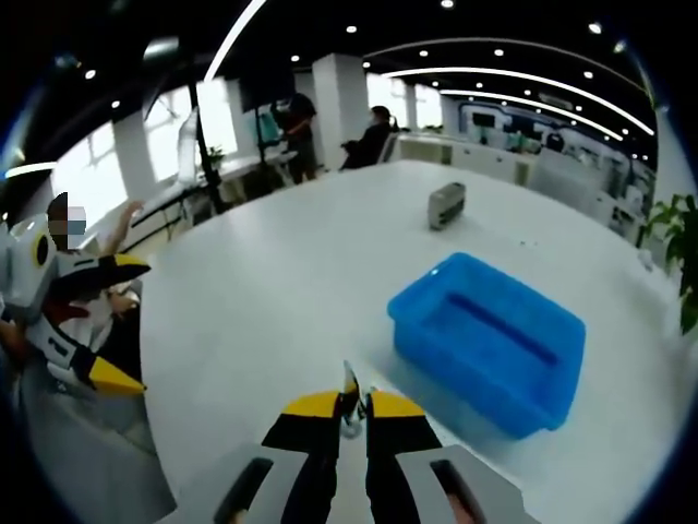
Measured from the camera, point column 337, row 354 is 0.213 m away.
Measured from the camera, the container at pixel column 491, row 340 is 0.202 m away.
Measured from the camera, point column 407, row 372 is 0.190 m away.
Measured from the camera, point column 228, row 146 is 3.009 m away.
